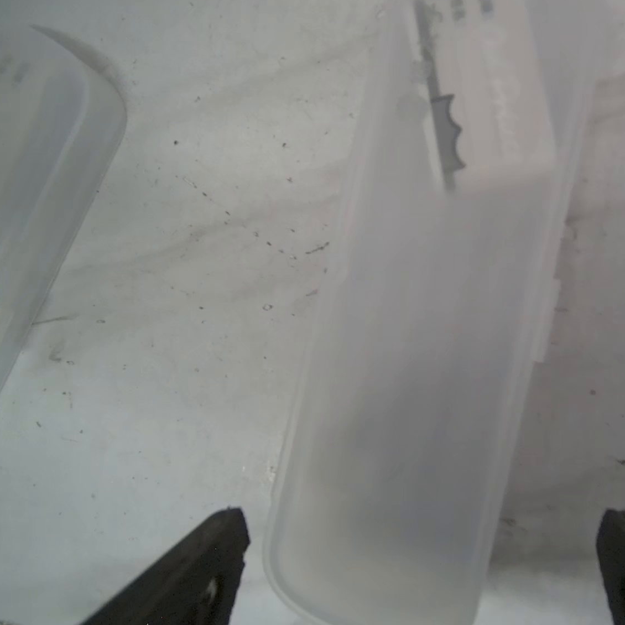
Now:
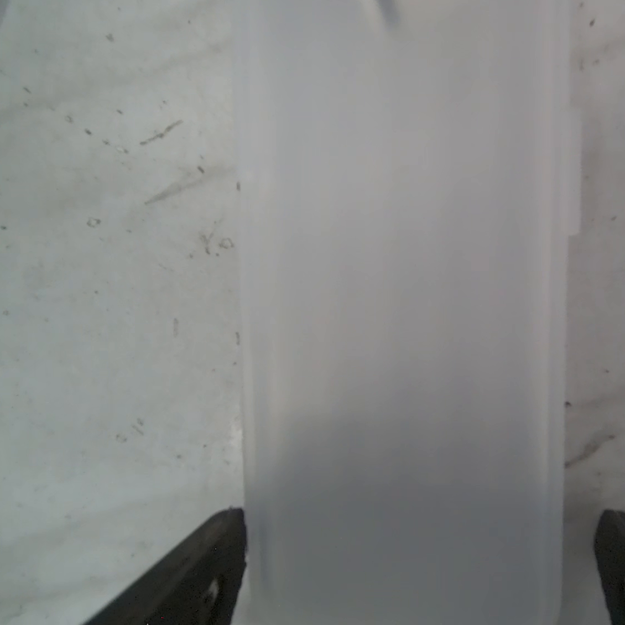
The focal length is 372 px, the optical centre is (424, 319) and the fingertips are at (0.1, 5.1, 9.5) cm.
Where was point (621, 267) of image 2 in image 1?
out of view
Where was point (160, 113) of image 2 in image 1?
[322, 232]
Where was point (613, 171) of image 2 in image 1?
out of view
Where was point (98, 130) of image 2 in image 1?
[276, 242]
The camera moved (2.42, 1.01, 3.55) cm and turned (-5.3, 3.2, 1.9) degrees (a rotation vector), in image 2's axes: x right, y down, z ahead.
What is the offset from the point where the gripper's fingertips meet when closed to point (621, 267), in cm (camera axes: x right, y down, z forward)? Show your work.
Match in image 1: out of view, so can't triangulate
Estimated depth ≈ 9.5 cm
Right of the camera = (x - centre x) * depth / focal length = (621 - 424) * 9.5 / 372 = 5.0 cm
Down from the camera = (y - centre y) * depth / focal length = (267 - 319) * 9.5 / 372 = -1.3 cm
From the fingertips = (right, down, depth) - fingertips = (5.0, -1.3, 9.5) - (0.1, 5.1, 9.5) = (4.9, -6.4, 0.0) cm
Between the fingers? no
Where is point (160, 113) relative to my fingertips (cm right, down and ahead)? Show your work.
Match in image 1: (322, 232)
Lens distortion: small
With the camera's turn undone = (322, 232) rotated by (5.3, -3.2, -1.9) degrees = (293, 197)
Parallax in x = 293 - 160 = 133 px
Pixels from centre = 293 - 424 = -131 px
Depth = (focal length * move right - pixels from centre * move ahead) / parallax = (372 * 2.42 - (-131) * 3.55) / 133 = (900.24 - (-465.05)) / 133 = 1365.29 / 133 = 10.3 cm
Right of the camera ≈ -7.4 cm
Down from the camera ≈ -5.4 cm
From the fingertips = (right, down, depth) - fingertips = (-7.4, -5.4, 10.3) - (0.1, 5.1, 9.5) = (-7.5, -10.5, 0.8) cm
Between the fingers? no
